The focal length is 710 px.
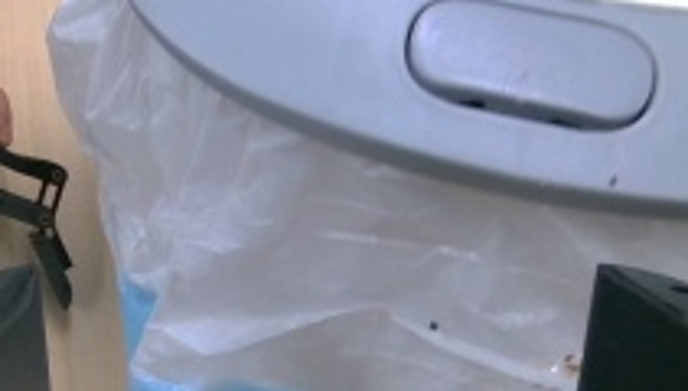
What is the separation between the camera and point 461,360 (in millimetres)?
151

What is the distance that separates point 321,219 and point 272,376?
0.049 metres

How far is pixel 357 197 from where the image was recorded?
13.7 centimetres

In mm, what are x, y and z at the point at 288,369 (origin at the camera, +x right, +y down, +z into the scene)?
(-14, 42, 168)

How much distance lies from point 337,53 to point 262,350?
0.073 meters

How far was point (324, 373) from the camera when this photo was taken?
0.548 ft

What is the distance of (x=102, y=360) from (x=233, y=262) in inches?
8.81

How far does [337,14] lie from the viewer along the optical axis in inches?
5.10

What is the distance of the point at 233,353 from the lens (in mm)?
163

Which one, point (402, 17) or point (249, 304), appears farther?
point (249, 304)

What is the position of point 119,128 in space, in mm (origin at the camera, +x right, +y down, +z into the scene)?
(-52, -16, 161)

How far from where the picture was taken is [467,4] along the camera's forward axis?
0.132m

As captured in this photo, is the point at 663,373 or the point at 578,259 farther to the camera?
the point at 578,259

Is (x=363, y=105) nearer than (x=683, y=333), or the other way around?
(x=683, y=333)

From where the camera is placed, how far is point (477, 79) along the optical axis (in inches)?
4.91

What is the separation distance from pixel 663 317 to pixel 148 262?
0.154 m

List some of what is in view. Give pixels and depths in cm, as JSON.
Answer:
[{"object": "bag", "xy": [376, 275], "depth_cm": 15.0}]

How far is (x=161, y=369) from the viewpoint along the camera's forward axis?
171mm
